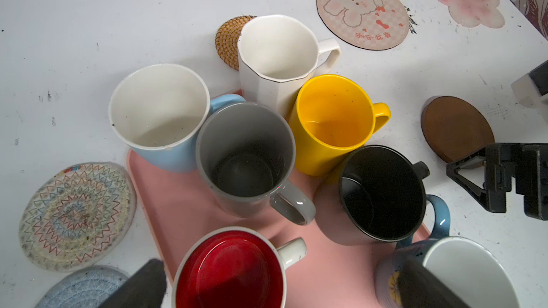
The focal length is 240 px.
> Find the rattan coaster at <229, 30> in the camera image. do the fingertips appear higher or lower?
lower
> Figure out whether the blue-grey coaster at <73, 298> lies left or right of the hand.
left
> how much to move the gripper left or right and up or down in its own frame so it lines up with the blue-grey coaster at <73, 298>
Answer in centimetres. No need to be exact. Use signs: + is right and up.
[-20, -15]
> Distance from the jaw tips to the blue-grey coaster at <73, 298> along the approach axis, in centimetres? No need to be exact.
8
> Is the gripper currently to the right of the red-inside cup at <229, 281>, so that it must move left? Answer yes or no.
yes
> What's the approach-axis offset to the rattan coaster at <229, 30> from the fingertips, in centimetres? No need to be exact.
35
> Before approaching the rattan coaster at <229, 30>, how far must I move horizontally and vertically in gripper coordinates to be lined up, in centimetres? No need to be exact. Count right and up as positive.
[-8, 5]
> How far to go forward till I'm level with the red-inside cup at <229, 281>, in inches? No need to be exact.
4
